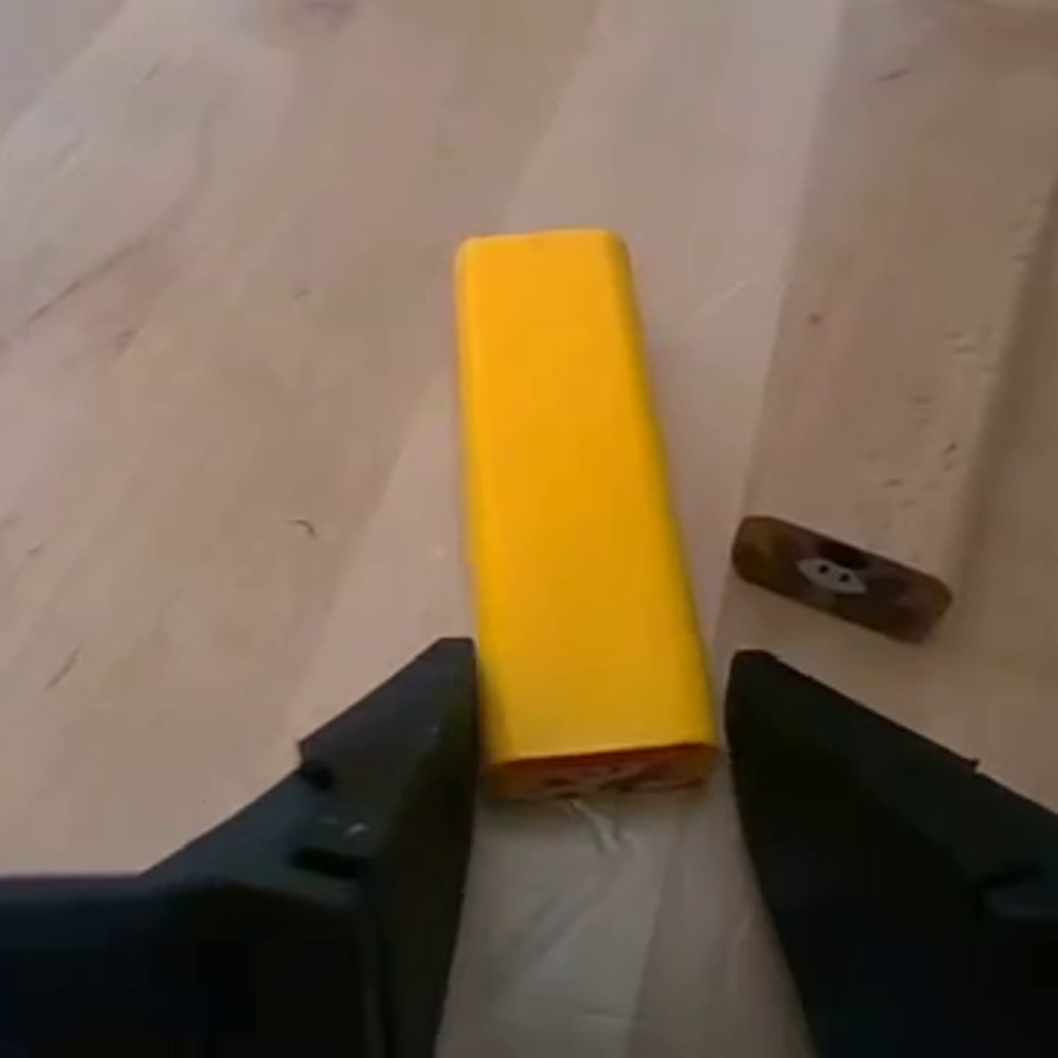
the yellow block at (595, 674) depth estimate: 10 cm
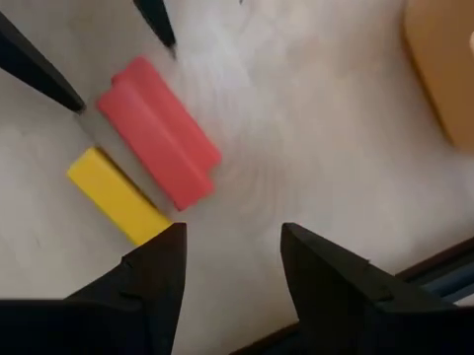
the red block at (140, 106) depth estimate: 17 cm
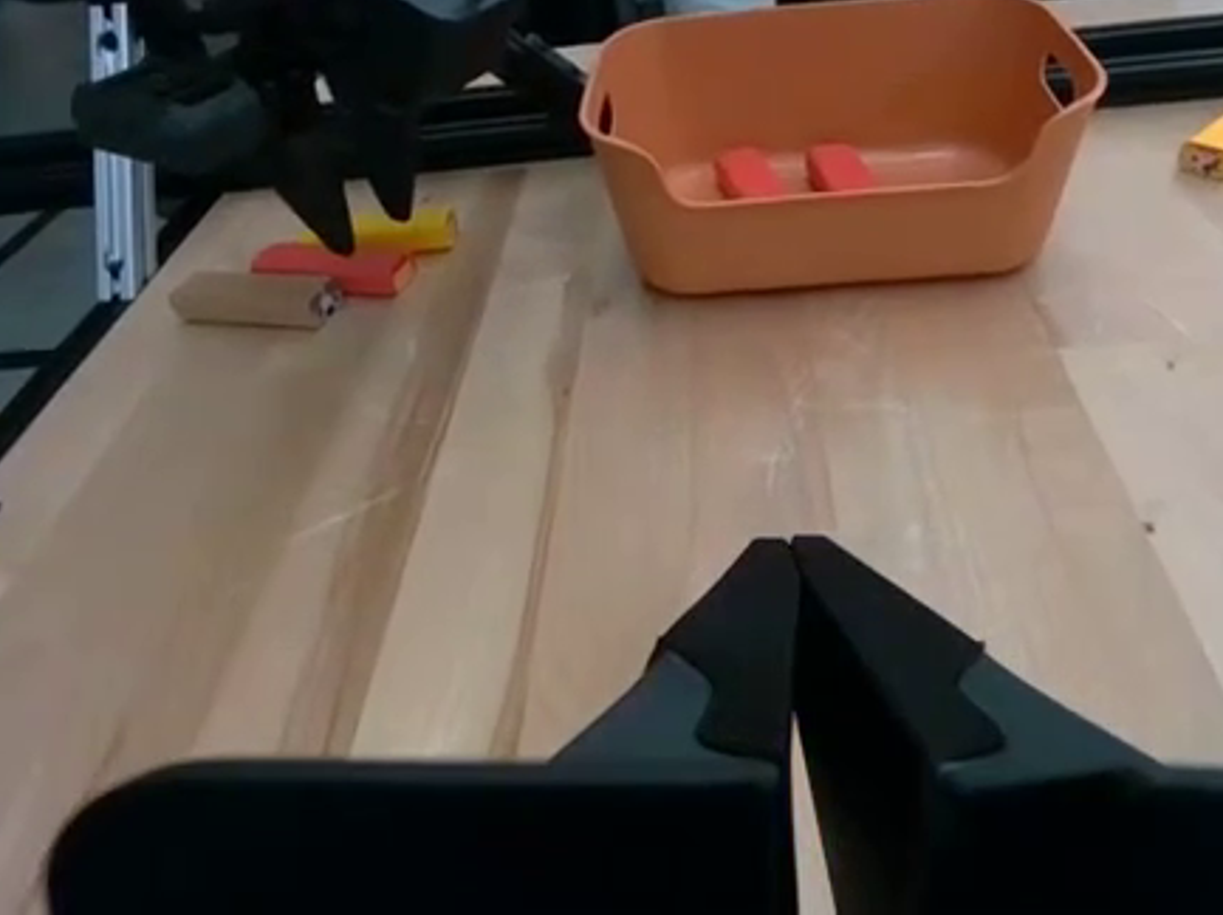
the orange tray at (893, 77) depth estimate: 45 cm
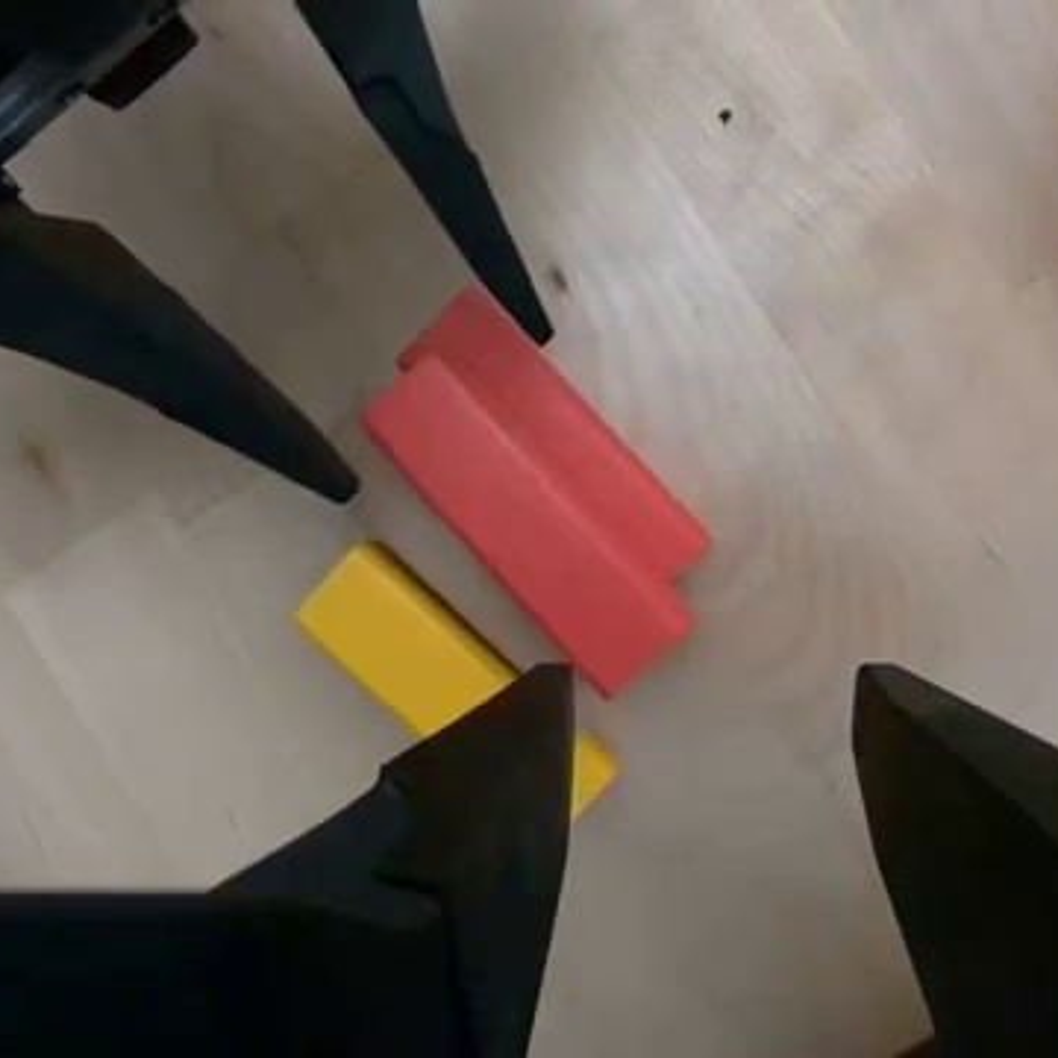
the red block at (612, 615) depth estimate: 18 cm
